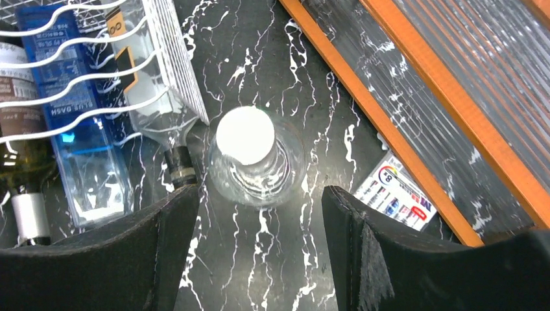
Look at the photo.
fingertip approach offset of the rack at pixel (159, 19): 20 cm
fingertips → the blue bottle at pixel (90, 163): 27 cm
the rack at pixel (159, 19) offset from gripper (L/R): left 10 cm
